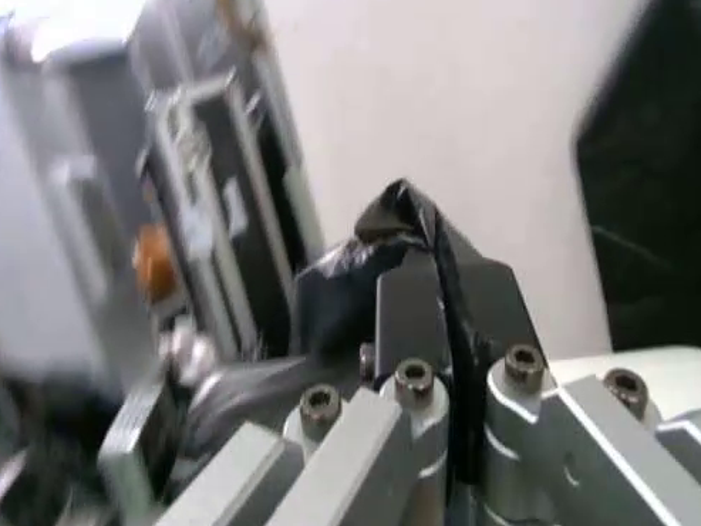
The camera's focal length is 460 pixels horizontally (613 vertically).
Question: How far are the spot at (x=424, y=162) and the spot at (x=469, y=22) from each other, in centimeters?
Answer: ~16.9cm

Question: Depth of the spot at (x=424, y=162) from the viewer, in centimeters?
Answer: ~65.5cm

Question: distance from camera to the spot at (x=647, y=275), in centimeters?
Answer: ~40.5cm

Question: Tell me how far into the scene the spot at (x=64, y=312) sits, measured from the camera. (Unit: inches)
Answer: ~62.4in

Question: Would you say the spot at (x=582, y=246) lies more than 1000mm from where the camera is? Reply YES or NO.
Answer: NO

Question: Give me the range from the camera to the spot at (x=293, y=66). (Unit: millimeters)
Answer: ~850mm

